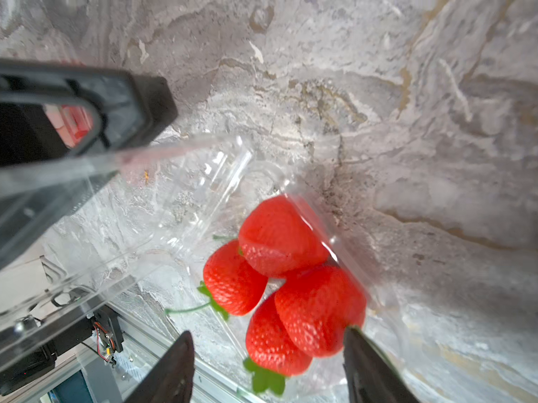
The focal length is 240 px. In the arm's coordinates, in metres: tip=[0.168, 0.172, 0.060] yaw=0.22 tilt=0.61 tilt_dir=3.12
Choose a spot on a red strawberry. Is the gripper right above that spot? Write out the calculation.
Red strawberry: at (321, 302)
Going straight down, the gripper lands at: (291, 321)
Offset right in the picture ~ 0.011 m
Offset up in the picture ~ 0.009 m
Picture right, in the arm's axes = (cos(yaw), sin(yaw)) = (cos(0.22), sin(0.22)) = (0.976, 0.218)
Picture up, in the arm's axes = (-sin(yaw), cos(yaw)) = (-0.218, 0.976)
Move = offset right * picture right + offset up * picture up = 0.011 * (0.976, 0.218) + 0.009 * (-0.218, 0.976) = (0.009, 0.011) m
Target = tip + move = (0.168, 0.172) + (0.009, 0.011) = (0.177, 0.183) m
Length of the move = sqrt(0.009**2 + 0.011**2) = 0.014 m
Lined up (within 0.02 m)? 0.014 < 0.02, so yes
